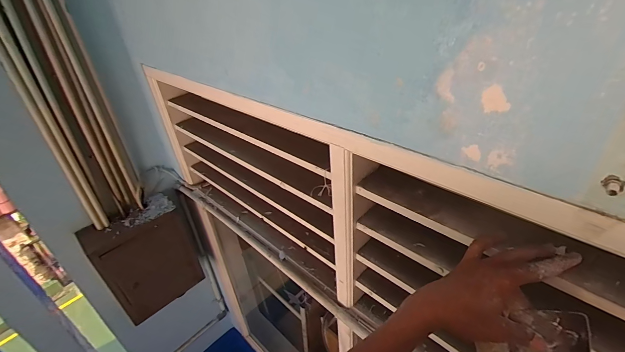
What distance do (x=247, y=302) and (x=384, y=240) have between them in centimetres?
153.7

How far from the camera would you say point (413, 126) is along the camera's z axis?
38.0cm

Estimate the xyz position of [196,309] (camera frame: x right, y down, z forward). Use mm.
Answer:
(-598, 683, 1588)

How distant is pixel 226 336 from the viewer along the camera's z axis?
1831 millimetres

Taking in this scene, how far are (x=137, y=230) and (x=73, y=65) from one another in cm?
54.0

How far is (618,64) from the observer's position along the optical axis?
229mm

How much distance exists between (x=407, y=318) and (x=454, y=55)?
28.4cm

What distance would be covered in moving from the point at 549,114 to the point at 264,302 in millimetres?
1975

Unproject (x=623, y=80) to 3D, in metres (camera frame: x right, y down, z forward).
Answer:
(0.233, -0.072, 0.231)

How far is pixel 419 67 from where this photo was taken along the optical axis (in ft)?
1.11

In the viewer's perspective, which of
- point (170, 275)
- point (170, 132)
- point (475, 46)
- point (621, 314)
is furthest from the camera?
point (170, 275)

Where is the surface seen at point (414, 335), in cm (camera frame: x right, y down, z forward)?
(11.4, 17.7, 34.3)

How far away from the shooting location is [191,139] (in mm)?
1126

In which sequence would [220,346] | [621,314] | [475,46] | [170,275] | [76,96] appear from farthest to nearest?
[220,346] > [170,275] > [76,96] > [621,314] > [475,46]

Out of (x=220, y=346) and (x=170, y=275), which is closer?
(x=170, y=275)

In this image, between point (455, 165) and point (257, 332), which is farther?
point (257, 332)

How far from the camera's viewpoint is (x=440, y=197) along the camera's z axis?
49.2 centimetres

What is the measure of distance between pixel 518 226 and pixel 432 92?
22.8 centimetres

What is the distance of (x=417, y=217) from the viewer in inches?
18.24

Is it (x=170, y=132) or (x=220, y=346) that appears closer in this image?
(x=170, y=132)

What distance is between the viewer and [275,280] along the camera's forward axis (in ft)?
6.39

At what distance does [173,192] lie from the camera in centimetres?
122.1

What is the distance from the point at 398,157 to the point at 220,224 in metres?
1.14
